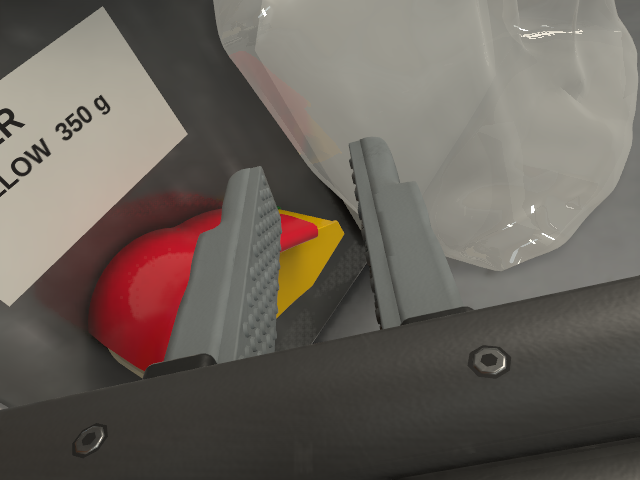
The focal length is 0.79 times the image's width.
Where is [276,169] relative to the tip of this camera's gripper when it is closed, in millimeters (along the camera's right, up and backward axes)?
(-28, 32, -201)

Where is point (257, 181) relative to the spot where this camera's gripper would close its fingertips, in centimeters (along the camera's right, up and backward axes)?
(-1.5, -0.1, 1.2)

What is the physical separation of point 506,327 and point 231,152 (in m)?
0.277

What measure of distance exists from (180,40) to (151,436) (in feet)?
0.847

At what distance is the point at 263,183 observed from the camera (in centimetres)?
14.4

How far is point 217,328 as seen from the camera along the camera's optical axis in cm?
9.4

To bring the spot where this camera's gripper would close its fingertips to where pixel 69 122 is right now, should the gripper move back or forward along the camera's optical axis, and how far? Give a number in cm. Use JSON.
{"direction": "forward", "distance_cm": 9.0}

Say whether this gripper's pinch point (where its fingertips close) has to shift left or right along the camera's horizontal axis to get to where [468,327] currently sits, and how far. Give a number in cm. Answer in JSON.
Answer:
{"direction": "right", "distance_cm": 2.0}

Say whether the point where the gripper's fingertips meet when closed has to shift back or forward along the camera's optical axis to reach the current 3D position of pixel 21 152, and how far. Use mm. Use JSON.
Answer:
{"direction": "forward", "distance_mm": 76}

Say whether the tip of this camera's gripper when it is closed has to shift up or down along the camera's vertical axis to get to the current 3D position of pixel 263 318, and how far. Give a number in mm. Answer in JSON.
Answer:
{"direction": "down", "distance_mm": 34}

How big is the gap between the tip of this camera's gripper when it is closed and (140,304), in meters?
0.128

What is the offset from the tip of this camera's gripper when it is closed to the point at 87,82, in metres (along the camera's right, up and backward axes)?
(-0.109, 0.058, -0.092)

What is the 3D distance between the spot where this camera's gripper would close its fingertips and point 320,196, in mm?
244

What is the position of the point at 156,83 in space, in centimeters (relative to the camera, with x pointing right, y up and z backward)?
(-8.7, 8.3, -27.2)

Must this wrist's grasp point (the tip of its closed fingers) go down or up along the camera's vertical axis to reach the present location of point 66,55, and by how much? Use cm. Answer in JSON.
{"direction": "up", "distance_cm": 6.8}

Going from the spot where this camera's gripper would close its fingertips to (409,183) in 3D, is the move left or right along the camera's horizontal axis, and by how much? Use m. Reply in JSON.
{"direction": "right", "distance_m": 0.023}

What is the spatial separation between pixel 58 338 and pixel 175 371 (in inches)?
8.16

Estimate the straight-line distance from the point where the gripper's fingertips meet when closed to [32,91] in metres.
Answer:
0.154

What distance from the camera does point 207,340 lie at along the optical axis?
92mm

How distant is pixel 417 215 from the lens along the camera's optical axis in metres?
0.107
